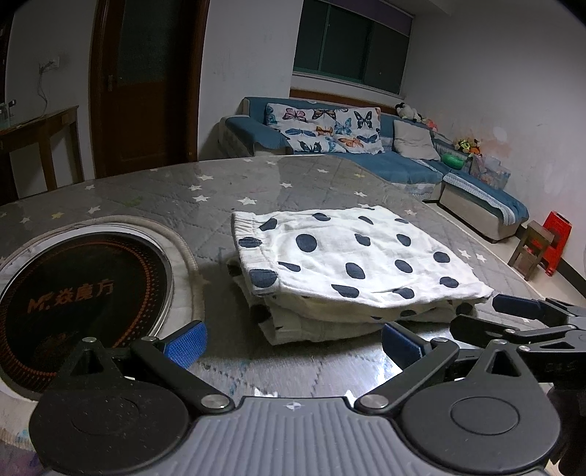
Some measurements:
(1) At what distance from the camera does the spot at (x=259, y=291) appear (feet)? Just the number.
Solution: 0.6
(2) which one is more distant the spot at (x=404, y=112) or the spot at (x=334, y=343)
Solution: spot at (x=404, y=112)
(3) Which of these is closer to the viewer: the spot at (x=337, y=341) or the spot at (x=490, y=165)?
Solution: spot at (x=337, y=341)
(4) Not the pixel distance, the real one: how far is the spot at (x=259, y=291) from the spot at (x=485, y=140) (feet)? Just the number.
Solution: 10.9
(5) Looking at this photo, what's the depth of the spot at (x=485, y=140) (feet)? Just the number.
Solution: 7.6
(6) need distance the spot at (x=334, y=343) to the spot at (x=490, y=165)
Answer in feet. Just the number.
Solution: 9.8
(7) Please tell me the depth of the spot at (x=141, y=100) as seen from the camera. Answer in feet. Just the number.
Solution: 5.7
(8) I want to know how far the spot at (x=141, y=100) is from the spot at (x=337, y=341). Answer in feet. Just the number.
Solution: 8.0
